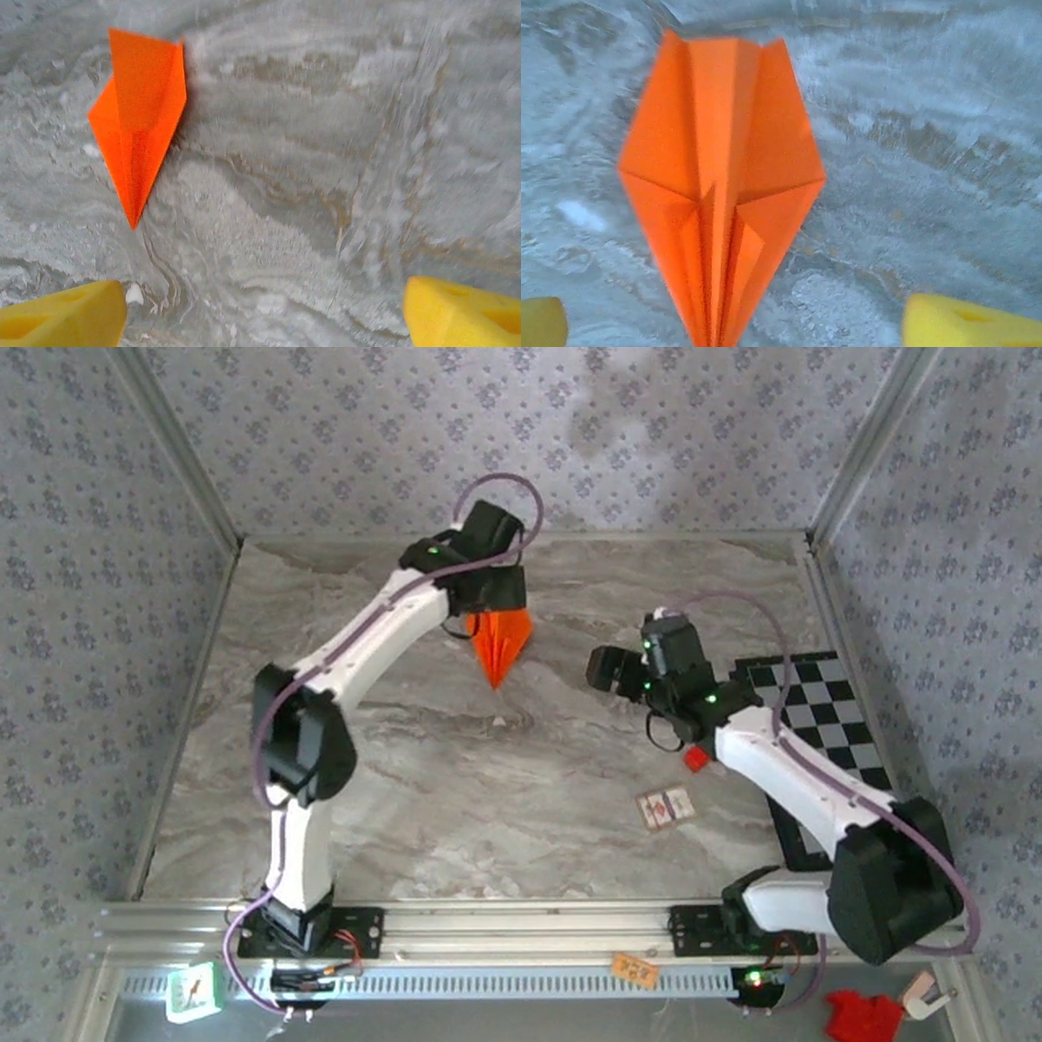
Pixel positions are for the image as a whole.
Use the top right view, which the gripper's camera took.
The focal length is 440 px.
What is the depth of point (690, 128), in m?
0.27
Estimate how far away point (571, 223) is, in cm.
26.5
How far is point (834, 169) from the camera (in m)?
0.28
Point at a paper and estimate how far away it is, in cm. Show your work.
Location: (721, 177)
Endpoints: (638, 220), (821, 163)
Size in pixels = sqrt((821 - 638)^2 + (220 - 163)^2) = 192 px
Actual size ≈ 11.2 cm
Distance from the camera = focal length * actual size / size in pixels = 440 * 11.2 / 192 = 25.7 cm
